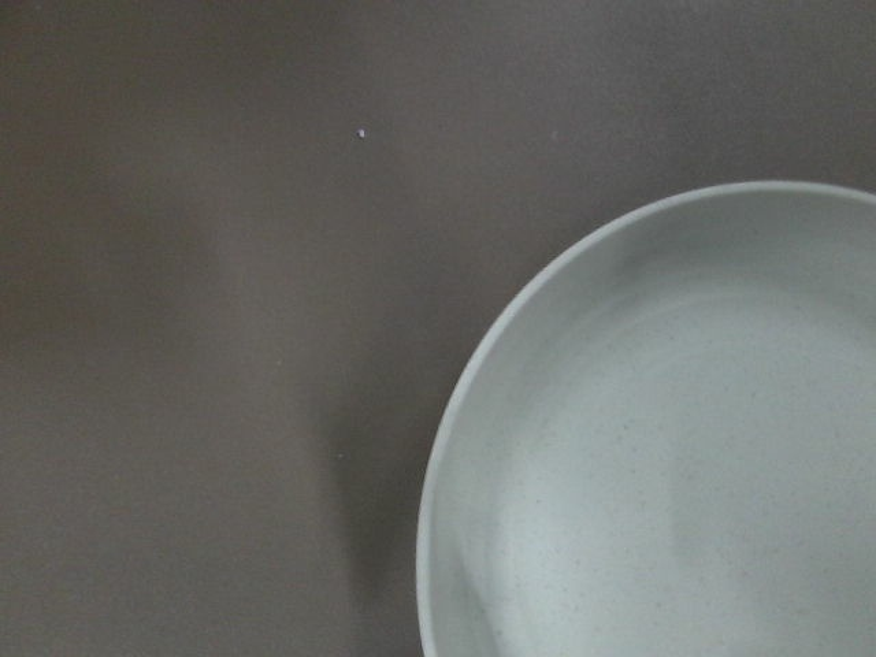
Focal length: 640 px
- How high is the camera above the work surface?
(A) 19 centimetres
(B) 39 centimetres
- (A) 19 centimetres
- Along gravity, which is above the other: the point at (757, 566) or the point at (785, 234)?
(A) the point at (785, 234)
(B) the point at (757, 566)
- (A) the point at (785, 234)
